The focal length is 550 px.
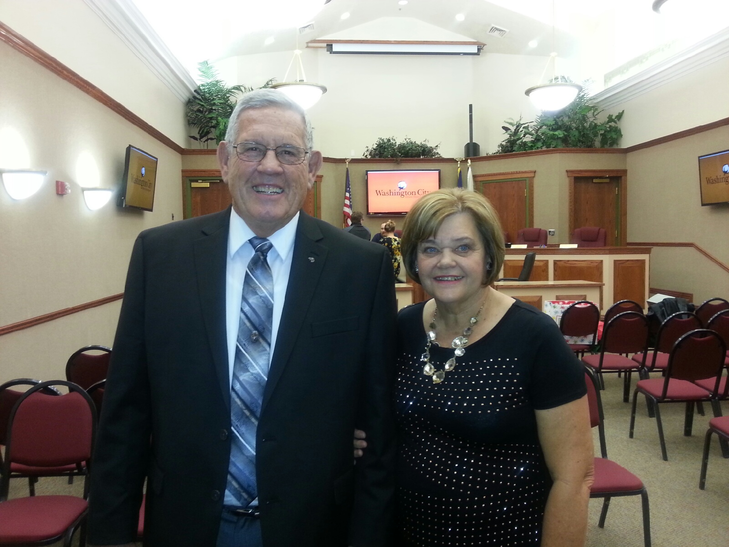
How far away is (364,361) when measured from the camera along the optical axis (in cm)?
135

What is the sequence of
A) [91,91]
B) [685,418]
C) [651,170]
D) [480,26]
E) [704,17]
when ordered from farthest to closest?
[480,26] > [651,170] > [704,17] > [91,91] > [685,418]

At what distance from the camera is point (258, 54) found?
12.1m

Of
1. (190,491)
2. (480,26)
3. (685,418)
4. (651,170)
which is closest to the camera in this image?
(190,491)

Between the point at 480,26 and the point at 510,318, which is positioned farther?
the point at 480,26

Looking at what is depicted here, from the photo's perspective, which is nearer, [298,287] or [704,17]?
[298,287]

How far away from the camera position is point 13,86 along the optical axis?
160 inches

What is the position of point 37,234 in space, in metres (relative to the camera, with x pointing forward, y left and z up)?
(4.43, 2.65, 0.31)

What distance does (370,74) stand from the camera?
12.8 meters

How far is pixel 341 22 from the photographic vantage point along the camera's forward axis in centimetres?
1224

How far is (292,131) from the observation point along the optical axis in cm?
135

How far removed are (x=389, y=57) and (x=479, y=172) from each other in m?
3.54

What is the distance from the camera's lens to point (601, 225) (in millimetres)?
11297

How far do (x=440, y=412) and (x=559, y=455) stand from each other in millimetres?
317

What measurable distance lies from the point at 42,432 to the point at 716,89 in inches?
375

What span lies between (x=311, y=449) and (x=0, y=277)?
3613mm

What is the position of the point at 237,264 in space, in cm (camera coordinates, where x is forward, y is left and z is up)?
(135, 31, 2)

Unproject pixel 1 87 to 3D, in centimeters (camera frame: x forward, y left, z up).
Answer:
(391, 259, 133)

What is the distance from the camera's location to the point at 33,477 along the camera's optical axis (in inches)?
104

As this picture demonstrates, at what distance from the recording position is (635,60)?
10383 millimetres

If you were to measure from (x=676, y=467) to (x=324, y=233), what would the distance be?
3368mm

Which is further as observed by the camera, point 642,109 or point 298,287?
point 642,109

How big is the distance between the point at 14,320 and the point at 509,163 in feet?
32.1
